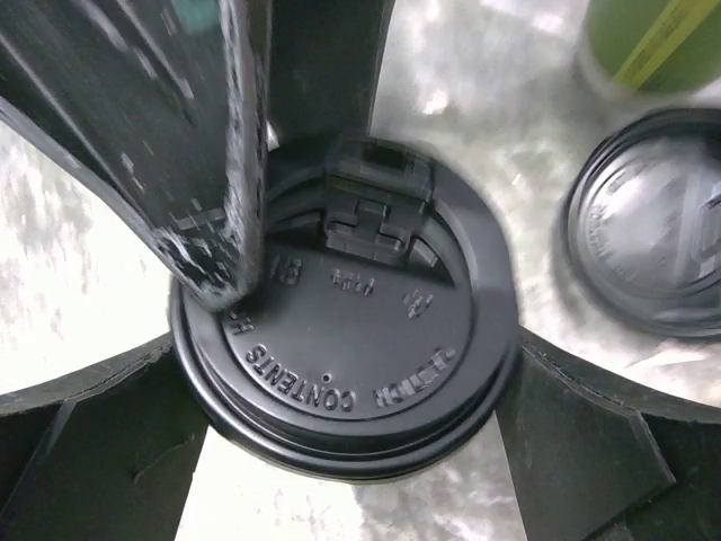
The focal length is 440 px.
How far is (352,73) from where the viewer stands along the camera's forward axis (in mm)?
140

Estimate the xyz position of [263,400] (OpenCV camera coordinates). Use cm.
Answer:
(-2.2, 2.7, 9.1)

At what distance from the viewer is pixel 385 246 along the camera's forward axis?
11.0 centimetres

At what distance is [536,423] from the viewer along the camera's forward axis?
102mm

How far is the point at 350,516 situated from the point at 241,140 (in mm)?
202

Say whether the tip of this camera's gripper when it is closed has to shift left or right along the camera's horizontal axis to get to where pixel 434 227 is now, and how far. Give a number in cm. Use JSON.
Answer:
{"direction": "right", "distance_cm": 2.2}

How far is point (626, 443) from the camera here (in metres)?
0.066

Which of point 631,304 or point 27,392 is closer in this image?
point 27,392

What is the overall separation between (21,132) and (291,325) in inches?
2.33

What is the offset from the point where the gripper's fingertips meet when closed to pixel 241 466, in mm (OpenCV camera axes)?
(-60, 83, 77)

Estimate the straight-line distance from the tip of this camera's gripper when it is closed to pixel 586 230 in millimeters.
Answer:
111

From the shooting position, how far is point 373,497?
0.701 ft

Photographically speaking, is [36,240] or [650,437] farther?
[36,240]

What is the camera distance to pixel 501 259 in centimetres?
10.8

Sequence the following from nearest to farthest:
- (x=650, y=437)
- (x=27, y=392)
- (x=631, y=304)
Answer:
(x=650, y=437)
(x=27, y=392)
(x=631, y=304)

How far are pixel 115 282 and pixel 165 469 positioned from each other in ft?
0.577

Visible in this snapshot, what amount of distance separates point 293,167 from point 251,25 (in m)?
0.050

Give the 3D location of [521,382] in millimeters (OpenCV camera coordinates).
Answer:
(38, 29, 112)

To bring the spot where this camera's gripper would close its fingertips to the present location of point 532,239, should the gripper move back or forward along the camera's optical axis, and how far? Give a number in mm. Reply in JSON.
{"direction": "forward", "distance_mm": 64}

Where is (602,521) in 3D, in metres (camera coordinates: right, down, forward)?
(0.040, 0.043, 0.074)

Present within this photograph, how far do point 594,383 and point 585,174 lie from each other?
0.123m

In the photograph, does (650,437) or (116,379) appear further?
(116,379)

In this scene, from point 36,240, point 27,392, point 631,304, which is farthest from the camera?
point 36,240

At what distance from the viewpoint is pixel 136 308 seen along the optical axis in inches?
9.65

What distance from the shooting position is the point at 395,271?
107 mm

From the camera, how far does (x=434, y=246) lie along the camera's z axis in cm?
11.0

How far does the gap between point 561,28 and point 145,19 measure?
219mm
